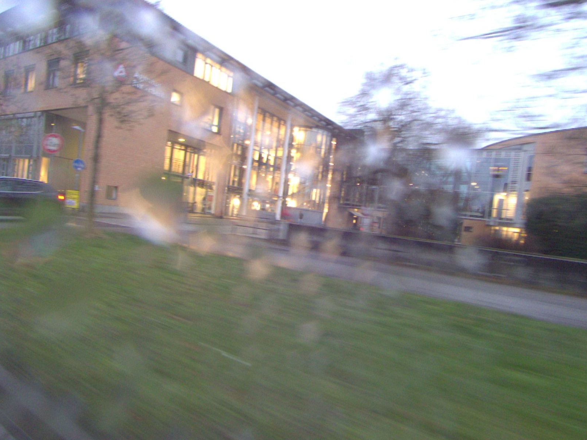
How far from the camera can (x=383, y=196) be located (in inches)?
799

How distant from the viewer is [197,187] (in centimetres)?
3551

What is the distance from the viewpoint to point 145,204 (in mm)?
27005

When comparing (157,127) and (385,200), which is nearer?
(385,200)

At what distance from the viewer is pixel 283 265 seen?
8.91 m

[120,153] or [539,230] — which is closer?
[539,230]

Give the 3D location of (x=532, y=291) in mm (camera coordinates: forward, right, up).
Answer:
(9122, 6256, -1800)

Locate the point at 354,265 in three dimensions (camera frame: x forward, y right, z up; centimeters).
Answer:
(1058, 180, -130)

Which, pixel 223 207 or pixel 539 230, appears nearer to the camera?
pixel 539 230

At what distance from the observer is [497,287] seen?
30.0 ft

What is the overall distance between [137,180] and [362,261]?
20200mm

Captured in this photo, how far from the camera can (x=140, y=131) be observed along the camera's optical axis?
85.9 feet

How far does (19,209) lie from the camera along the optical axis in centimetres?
1087

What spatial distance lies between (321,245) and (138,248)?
6.62 meters

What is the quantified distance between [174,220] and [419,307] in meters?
22.0

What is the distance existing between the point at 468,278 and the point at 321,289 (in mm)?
6141

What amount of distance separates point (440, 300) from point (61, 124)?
37.5 feet

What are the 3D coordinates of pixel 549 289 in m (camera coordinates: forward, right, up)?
(9.51, 6.99, -1.82)

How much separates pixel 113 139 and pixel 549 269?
2504cm

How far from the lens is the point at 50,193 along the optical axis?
11.2 meters

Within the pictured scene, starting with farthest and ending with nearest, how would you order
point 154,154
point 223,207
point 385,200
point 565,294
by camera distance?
point 223,207 > point 154,154 > point 385,200 > point 565,294

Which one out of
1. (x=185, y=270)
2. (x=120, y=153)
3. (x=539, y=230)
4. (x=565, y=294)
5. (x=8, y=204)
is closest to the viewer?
(x=185, y=270)

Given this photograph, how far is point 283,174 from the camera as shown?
140ft
